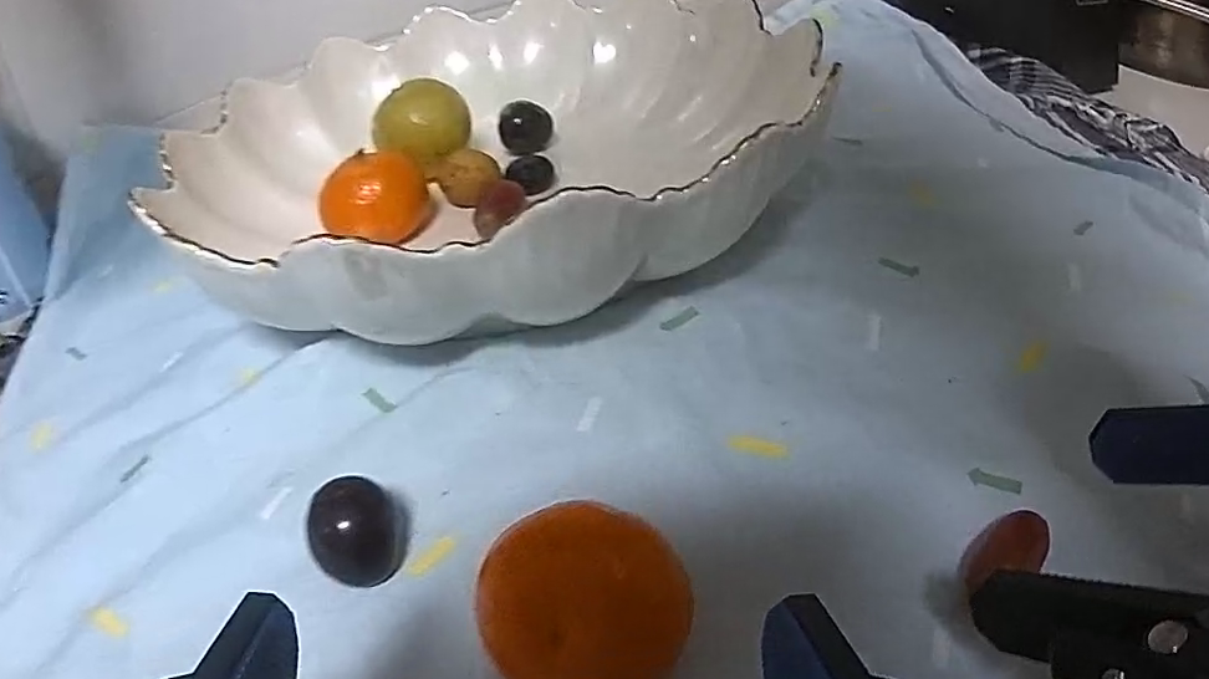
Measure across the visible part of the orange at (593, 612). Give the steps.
Physical size ≈ 4.4 cm
Opposite edges: (477, 572), (685, 644)
Size in the image = √((685 - 477)² + (644 - 572)²) = 220 px
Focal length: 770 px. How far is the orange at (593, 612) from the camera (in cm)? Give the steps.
Distance from the camera = focal length · physical size / size in the image = 770 · 4.4 / 220 = 15.4 cm
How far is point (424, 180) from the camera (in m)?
0.31
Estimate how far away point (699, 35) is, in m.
0.34
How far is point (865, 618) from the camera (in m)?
0.16
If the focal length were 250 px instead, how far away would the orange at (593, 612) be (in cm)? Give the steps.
Distance from the camera = focal length · physical size / size in the image = 250 · 4.4 / 220 = 5.0 cm
